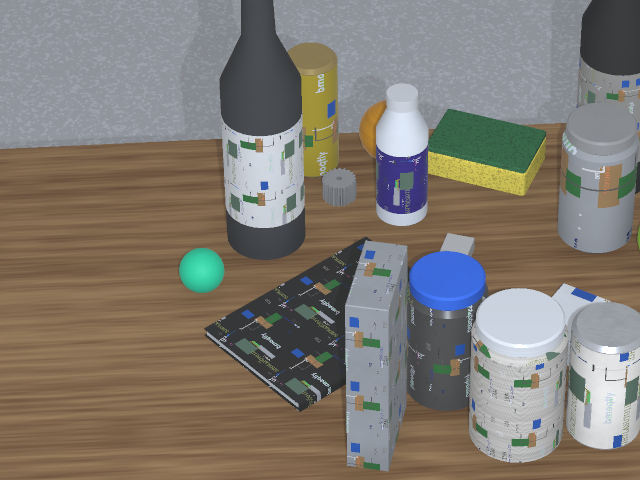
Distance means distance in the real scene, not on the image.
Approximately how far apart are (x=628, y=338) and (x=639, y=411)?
90mm

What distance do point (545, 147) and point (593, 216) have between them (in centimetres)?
16.1

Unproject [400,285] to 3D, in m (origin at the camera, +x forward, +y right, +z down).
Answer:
(2.156, 0.068, 0.039)

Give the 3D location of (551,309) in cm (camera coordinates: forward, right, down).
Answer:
(217.5, 19.8, 5.9)

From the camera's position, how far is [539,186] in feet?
8.295

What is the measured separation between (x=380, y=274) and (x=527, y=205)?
0.401 m

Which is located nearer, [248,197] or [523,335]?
[523,335]

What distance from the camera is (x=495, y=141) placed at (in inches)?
99.52

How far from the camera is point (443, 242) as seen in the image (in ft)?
8.011

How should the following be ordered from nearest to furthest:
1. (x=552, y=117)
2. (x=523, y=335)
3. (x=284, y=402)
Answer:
(x=523, y=335) → (x=284, y=402) → (x=552, y=117)

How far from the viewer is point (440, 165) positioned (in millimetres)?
2531

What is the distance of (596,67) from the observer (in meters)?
2.421

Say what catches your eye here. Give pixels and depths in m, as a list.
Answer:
- jar (518, 375): 2.157 m
- box (376, 355): 2.140 m

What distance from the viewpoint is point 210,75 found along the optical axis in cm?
418.3

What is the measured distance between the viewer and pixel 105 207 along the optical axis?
2514mm

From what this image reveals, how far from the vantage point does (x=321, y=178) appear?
8.346 ft

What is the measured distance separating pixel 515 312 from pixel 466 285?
0.188 ft

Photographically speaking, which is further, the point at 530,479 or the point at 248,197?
the point at 248,197
